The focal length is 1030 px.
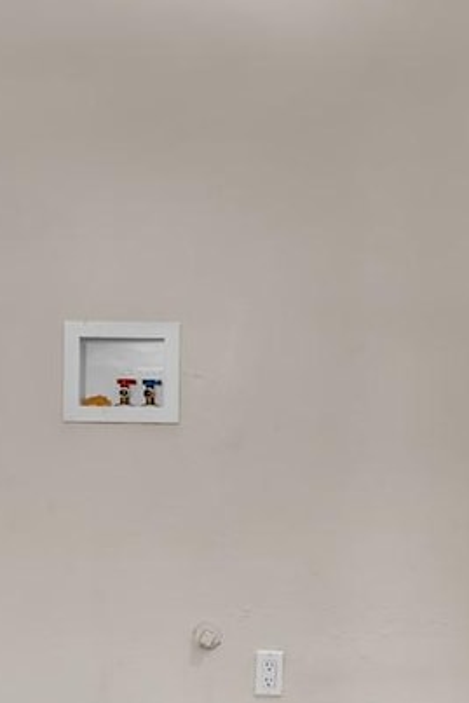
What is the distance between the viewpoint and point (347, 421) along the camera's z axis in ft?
8.63

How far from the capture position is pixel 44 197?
2.63 meters

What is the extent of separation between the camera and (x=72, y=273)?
2.63 m

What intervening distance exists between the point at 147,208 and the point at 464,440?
39.6 inches

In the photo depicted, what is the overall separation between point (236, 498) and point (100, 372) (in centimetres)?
47

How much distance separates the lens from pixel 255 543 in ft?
8.61

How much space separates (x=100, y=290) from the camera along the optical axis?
8.63ft

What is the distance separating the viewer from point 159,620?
8.59 feet

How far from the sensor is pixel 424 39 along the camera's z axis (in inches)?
104

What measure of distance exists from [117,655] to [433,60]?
1715 mm

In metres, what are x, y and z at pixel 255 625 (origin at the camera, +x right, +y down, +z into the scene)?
(0.05, 0.70, 2.62)

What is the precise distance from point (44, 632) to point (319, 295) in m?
1.11

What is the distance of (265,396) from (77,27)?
1045 mm

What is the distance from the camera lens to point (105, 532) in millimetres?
2623

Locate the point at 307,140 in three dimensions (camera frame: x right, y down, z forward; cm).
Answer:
(19, -53, 263)

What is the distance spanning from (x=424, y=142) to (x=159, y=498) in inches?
44.6

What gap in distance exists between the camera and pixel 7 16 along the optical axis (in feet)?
8.60

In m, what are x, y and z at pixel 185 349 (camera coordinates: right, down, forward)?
(-0.12, 0.00, 2.63)
